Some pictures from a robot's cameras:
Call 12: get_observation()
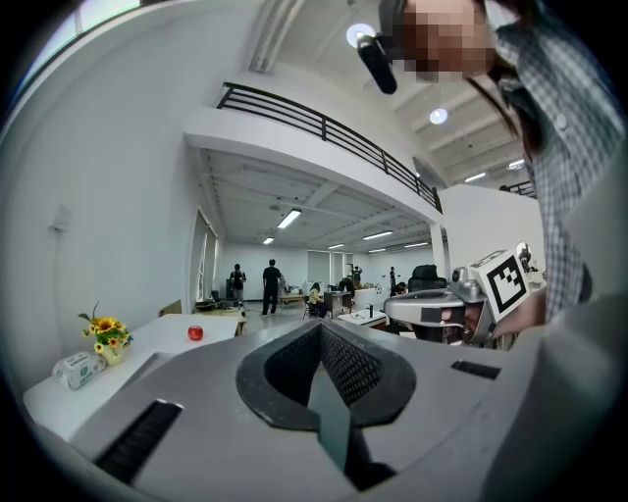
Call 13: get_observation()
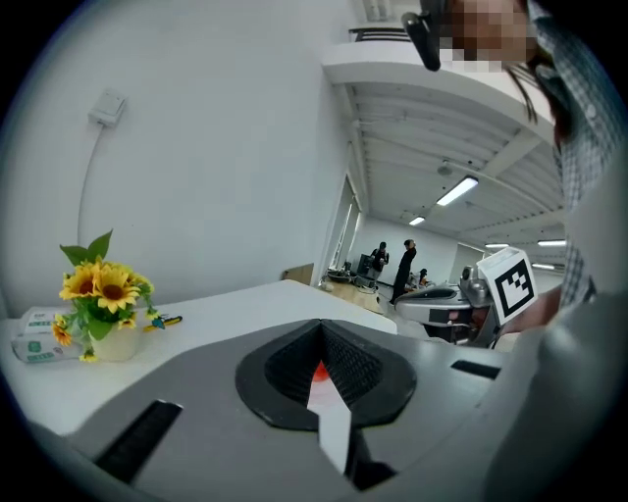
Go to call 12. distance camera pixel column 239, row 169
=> 1.96 m
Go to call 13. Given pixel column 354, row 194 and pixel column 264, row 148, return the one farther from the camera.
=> pixel column 354, row 194
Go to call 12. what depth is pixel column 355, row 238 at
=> 5.12 m
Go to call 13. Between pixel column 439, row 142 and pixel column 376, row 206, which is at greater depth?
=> pixel column 376, row 206
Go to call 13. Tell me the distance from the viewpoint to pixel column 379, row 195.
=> 3.78 m
